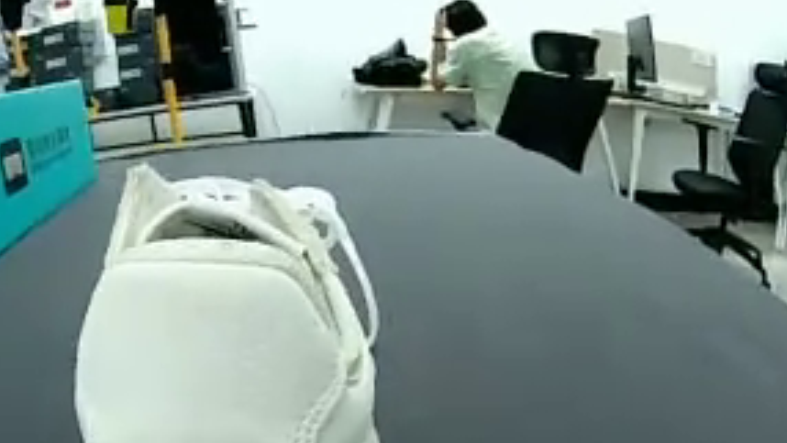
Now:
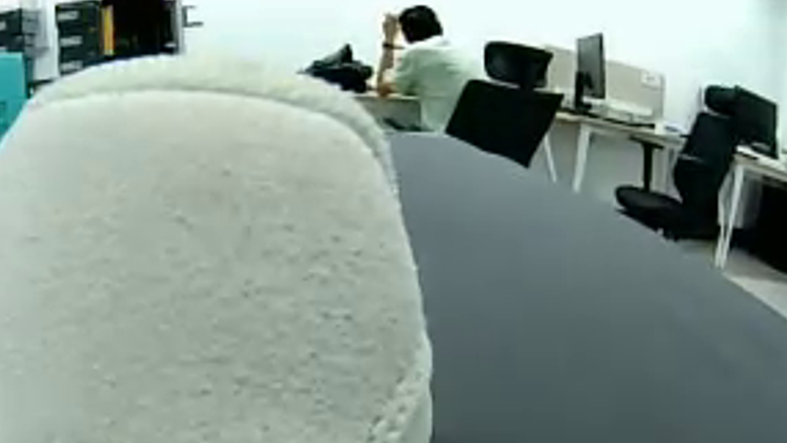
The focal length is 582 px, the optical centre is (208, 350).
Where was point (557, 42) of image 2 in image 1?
[605, 27]
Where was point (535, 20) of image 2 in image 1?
[581, 7]
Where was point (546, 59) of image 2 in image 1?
[592, 45]
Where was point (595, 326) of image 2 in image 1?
[597, 326]
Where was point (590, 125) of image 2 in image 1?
[644, 109]
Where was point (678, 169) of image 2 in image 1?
[733, 150]
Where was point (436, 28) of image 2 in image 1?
[480, 21]
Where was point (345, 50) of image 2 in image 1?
[398, 45]
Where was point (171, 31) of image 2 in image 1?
[226, 34]
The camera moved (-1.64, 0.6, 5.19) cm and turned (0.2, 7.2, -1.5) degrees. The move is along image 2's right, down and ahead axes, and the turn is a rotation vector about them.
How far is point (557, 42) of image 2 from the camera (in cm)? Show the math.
Same point in image 1: (605, 27)
Lens distortion: too large to triangulate
Depth by eye: about 269.0 cm
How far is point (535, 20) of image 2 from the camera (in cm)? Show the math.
Same point in image 1: (581, 7)
Lens distortion: too large to triangulate
Depth by eye: about 264.6 cm
